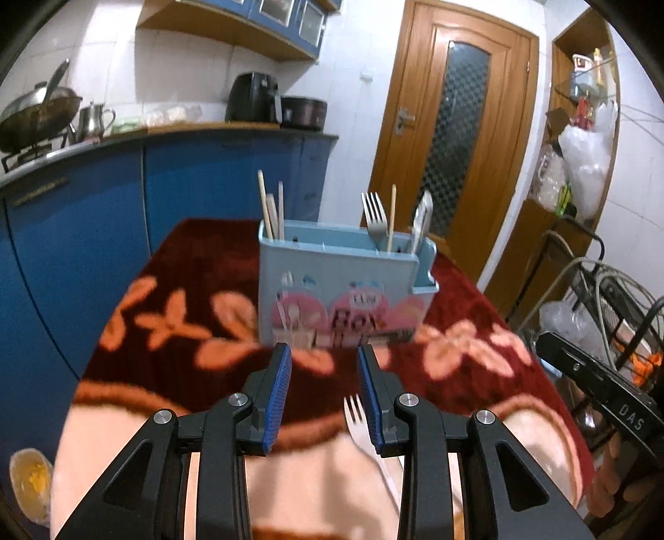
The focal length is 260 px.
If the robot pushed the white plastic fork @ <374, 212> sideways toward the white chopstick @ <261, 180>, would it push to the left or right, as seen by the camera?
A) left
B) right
A)
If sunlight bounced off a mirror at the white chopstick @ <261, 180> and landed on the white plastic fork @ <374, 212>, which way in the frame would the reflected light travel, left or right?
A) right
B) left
A)
